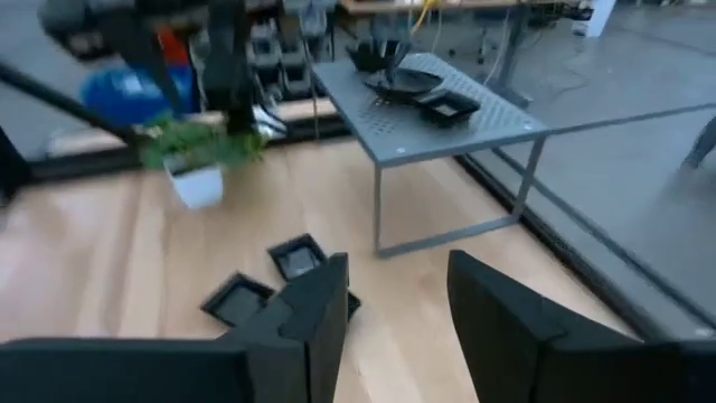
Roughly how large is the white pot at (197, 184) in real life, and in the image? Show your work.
Real span ≈ 6.0 cm
Edge pixels: (176, 191), (221, 185)
Span in pixels = sqrt((221 - 176)^2 + (191 - 185)^2) = 45 px
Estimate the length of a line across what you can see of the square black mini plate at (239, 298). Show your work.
Real span ≈ 5.9 cm
Edge pixels: (218, 320), (257, 281)
Span in pixels = sqrt((257 - 218)^2 + (320 - 281)^2) = 55 px
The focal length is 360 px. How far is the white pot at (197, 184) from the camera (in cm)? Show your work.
Depth = focal length * real span / span in pixels = 360 * 6.0 / 45 = 48.0 cm
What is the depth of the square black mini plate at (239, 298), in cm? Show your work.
Depth = focal length * real span / span in pixels = 360 * 5.9 / 55 = 38.6 cm
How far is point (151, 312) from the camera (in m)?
0.401
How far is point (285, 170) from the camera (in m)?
0.619
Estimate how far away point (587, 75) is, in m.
3.316
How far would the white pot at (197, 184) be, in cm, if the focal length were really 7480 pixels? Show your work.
Depth = focal length * real span / span in pixels = 7480 * 6.0 / 45 = 997.3 cm
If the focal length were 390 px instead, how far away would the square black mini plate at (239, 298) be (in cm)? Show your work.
Depth = focal length * real span / span in pixels = 390 * 5.9 / 55 = 41.8 cm
